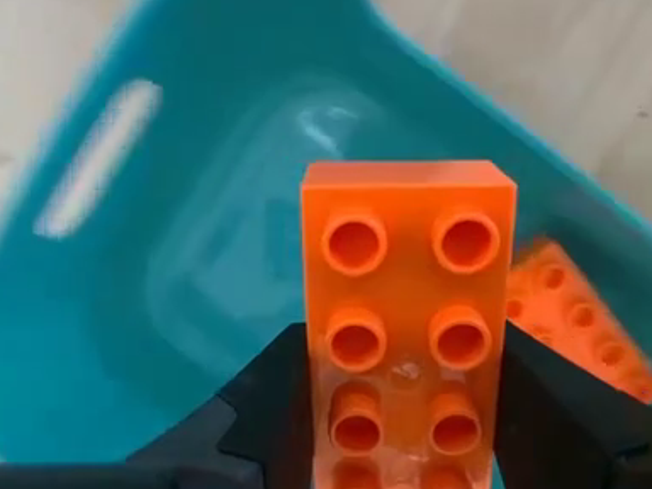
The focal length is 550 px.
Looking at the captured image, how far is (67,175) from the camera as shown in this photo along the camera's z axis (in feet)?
0.464

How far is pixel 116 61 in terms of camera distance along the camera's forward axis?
0.128m

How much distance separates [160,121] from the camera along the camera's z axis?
0.167 meters

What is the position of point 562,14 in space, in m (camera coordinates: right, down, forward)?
(0.081, -0.079, 0.186)

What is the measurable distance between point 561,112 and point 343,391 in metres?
0.145

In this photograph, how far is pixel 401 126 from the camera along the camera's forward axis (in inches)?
7.64

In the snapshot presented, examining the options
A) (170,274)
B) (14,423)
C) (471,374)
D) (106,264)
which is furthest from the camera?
(170,274)

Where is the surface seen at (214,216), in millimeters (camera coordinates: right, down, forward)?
(-41, -10, 206)

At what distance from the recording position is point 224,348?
8.32 inches

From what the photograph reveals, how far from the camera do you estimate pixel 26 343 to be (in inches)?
6.05

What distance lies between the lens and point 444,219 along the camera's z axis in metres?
0.082

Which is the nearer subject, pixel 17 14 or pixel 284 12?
pixel 284 12

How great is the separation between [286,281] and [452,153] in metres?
0.076

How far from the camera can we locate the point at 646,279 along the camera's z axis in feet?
0.574

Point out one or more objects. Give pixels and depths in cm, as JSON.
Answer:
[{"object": "orange block", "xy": [403, 313], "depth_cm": 8.9}]

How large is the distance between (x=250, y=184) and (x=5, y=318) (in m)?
0.090
